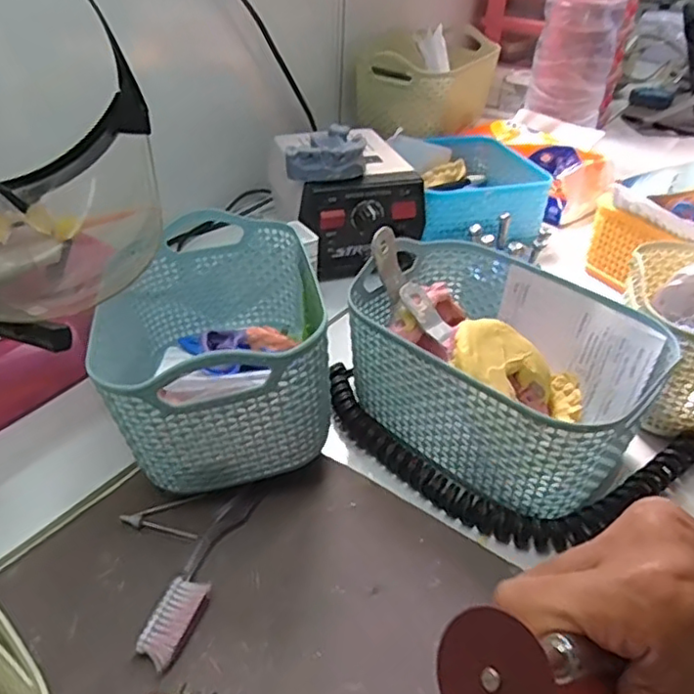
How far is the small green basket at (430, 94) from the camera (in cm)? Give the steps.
Endpoints: (354, 78), (493, 78)
True size ≈ 15.5 cm
Size in the image = 493 − 354 = 139 px
Focal length ≈ 640 px
Depth = focal length × true size ÷ size in the image = 640 × 15.5 ÷ 139 = 71.4 cm
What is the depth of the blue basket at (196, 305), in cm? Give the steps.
Endpoints: (204, 210), (204, 492)
True size ≈ 16.5 cm
Size in the image = 492 − 210 = 282 px
Depth = focal length × true size ÷ size in the image = 640 × 16.5 ÷ 282 = 37.4 cm
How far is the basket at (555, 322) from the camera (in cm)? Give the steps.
Endpoints: (347, 296), (633, 439)
True size ≈ 18.7 cm
Size in the image = √((633 − 347)² + (439 − 296)²) = 320 px
Depth = focal length × true size ÷ size in the image = 640 × 18.7 ÷ 320 = 37.4 cm
